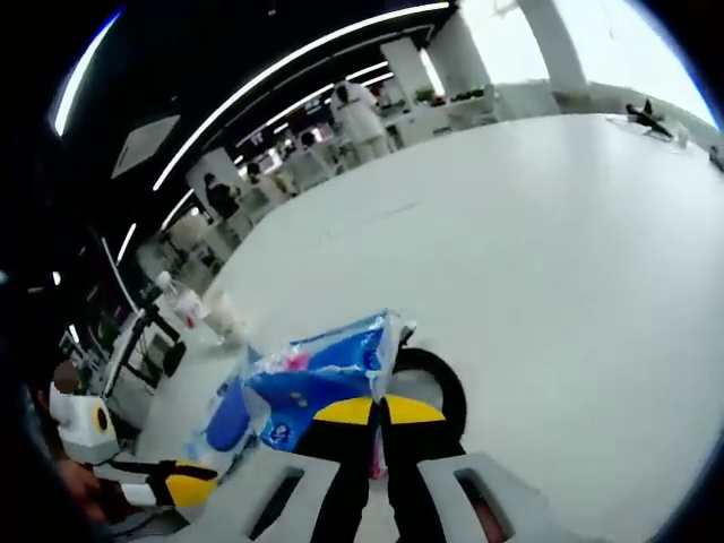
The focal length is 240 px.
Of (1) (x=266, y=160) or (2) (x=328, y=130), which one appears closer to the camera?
(2) (x=328, y=130)

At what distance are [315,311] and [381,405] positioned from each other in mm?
240

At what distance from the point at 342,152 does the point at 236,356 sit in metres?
2.996

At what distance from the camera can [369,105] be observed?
82.23 inches

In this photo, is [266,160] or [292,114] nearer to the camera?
[292,114]

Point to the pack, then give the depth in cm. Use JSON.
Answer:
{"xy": [316, 379], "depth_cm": 13.8}

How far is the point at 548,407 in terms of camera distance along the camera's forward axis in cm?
12.2

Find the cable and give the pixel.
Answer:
(439, 379)

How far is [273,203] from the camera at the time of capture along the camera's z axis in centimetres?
249.5

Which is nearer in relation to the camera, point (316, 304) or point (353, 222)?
point (316, 304)

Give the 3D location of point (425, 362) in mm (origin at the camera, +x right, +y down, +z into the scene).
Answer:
(44, 67, 189)

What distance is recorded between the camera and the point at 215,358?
359mm

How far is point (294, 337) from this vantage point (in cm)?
30.5

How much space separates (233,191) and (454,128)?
316.0cm

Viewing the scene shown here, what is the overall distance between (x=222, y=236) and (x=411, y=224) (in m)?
3.858

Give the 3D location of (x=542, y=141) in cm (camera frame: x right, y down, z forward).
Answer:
(46.5, -38.7, 44.9)

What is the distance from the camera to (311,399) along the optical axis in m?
0.143

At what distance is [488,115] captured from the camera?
2.083 m

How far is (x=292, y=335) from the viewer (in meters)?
0.311
